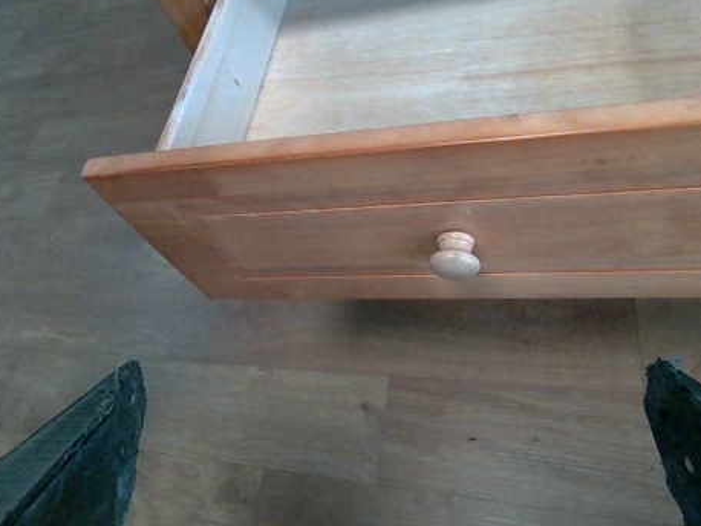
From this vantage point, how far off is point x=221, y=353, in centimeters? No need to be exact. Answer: 73 centimeters.
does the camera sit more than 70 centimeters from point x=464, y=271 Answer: No.
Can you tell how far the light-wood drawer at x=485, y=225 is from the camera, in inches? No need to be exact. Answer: 12 inches.
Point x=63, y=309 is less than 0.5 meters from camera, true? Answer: No.
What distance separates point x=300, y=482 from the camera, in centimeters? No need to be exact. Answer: 62 centimeters.
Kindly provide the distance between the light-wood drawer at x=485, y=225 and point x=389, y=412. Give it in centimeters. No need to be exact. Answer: 38 centimeters.
